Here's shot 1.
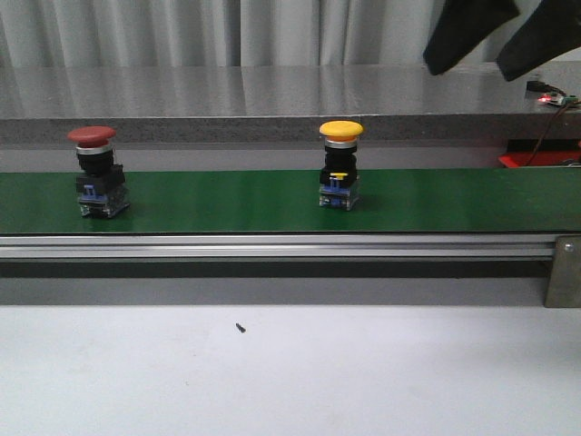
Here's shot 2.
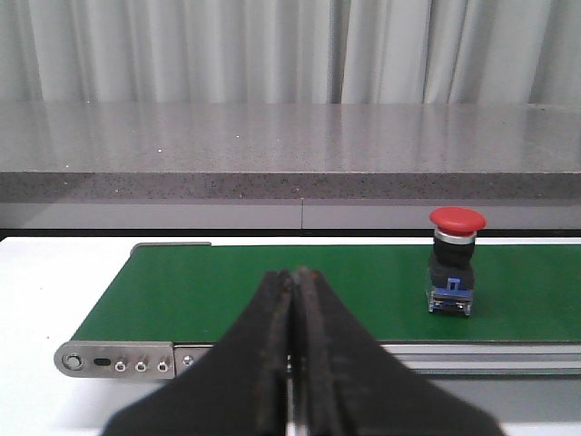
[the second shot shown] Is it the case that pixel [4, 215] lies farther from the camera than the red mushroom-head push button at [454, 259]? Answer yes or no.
yes

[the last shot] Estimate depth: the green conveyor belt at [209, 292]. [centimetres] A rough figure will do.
Around 37cm.

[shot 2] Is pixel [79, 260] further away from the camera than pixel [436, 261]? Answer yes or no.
yes

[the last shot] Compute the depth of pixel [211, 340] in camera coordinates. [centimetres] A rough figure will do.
Maybe 31cm.

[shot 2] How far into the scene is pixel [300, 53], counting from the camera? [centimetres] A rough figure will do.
It's about 100cm away.

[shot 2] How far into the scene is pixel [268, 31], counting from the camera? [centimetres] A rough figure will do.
Roughly 98cm.

